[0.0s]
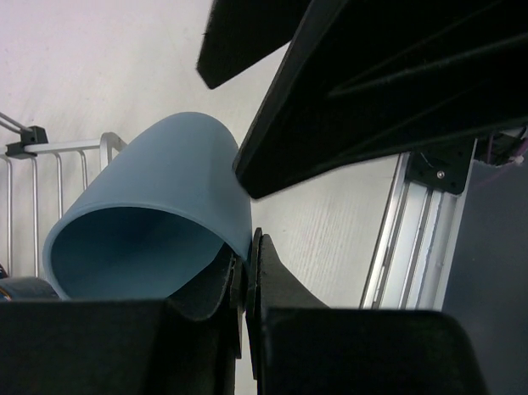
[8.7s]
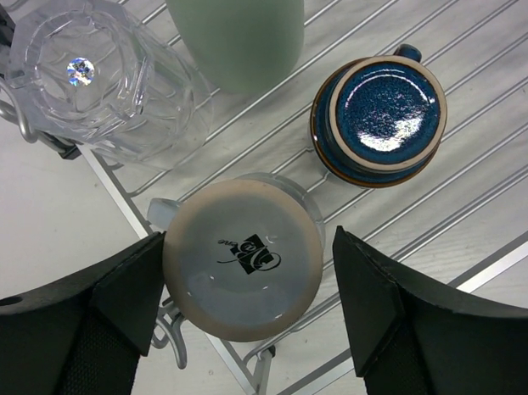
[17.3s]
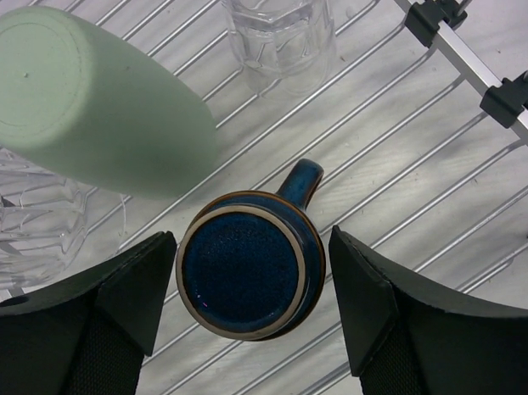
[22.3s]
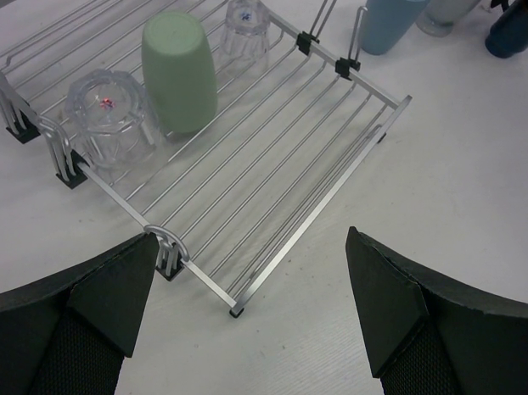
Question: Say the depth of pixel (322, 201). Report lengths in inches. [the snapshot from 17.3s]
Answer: It's roughly 9.6 in from the lens.

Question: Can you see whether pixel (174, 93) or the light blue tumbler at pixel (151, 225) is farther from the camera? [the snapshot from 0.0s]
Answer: My answer is pixel (174, 93).

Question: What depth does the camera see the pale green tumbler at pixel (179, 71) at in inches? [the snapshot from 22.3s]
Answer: The pale green tumbler at pixel (179, 71) sits about 11.6 in away.

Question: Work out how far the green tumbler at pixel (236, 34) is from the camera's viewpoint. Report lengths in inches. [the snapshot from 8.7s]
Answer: The green tumbler at pixel (236, 34) sits about 6.0 in away.

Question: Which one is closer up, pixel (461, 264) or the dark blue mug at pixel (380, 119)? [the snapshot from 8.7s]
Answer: Should be the dark blue mug at pixel (380, 119).

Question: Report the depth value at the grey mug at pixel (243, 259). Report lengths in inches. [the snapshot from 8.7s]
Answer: I'd say 5.4 in.

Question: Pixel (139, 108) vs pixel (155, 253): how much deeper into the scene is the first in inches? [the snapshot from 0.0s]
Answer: About 8.8 in.

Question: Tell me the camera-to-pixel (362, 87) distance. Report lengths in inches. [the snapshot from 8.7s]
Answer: Close to 5.7 in.

